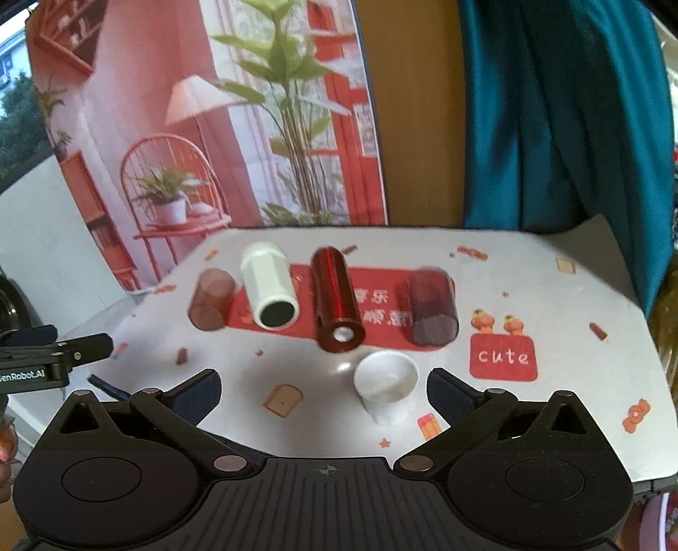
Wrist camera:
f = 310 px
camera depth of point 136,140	83.1 cm
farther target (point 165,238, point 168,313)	Point 165,238
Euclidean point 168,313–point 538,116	76.6 cm
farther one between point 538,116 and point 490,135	Point 490,135
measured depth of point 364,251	61.6 cm
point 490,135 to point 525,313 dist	31.6 cm
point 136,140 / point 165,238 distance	40.2 cm
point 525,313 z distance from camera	40.6 cm
